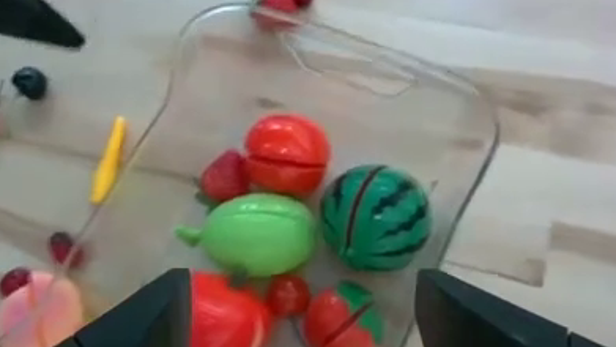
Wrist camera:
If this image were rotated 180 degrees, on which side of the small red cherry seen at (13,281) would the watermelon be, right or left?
left

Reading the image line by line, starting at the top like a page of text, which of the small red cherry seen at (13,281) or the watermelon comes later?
the small red cherry

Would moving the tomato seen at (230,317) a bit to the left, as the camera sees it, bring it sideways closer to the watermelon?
no

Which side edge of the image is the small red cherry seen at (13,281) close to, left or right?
left

